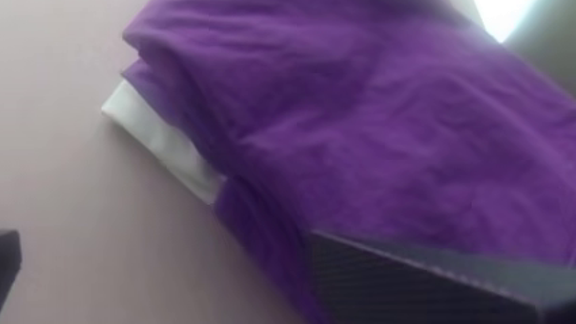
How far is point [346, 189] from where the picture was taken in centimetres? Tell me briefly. Depth: 20.8 centimetres.
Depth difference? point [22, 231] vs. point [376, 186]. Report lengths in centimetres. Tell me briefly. Estimated 7.4 centimetres.
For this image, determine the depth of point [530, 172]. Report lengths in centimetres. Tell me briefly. 20.3 centimetres or so.
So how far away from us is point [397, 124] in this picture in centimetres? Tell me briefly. 22.1 centimetres or so.
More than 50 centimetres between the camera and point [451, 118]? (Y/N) N.
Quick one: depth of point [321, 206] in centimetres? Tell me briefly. 20.6 centimetres, roughly.
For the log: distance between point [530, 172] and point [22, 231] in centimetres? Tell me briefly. I get 31.3 centimetres.
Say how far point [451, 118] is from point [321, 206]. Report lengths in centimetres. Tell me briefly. My estimate is 7.7 centimetres.
